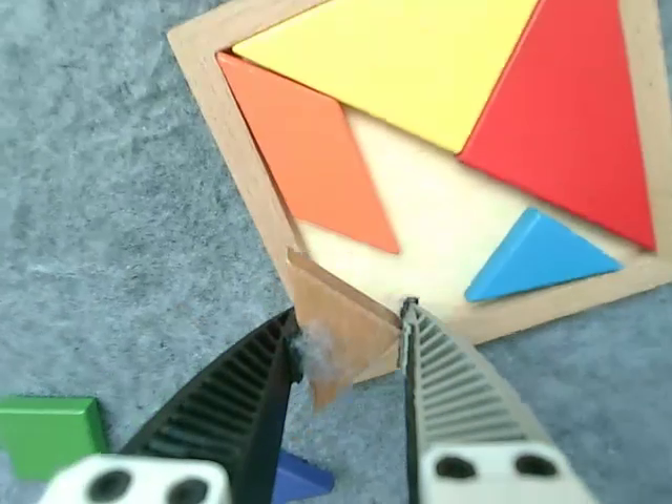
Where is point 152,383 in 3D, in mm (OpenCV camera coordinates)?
(-68, 49, 177)

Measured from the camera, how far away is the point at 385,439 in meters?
0.183

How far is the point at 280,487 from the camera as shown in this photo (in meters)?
0.181

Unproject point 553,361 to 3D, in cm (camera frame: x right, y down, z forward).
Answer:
(7.7, 3.9, 16.9)

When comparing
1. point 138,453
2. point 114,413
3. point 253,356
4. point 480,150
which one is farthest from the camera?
point 114,413

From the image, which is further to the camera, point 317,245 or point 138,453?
point 317,245

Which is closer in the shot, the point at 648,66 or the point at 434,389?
the point at 434,389

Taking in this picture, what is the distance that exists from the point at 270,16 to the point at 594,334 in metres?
0.145

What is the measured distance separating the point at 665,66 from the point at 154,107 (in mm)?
147

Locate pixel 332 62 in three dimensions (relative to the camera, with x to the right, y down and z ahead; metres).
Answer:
(-0.001, -0.051, 0.128)

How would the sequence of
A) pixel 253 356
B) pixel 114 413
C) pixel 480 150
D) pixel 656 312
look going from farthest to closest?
1. pixel 114 413
2. pixel 656 312
3. pixel 480 150
4. pixel 253 356

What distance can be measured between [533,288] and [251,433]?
0.335 ft

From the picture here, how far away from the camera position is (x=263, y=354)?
11.0 centimetres

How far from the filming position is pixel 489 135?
13.3cm

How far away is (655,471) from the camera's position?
0.605ft

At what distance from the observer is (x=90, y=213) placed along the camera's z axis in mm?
153

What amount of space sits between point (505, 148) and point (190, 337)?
0.399 ft

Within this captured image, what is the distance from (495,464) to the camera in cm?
7.4

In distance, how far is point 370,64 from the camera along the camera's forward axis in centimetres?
12.8

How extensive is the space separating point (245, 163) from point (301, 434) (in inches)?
4.19

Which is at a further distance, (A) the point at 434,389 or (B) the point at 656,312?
(B) the point at 656,312

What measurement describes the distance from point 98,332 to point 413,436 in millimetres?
128

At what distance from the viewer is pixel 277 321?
12.2 cm
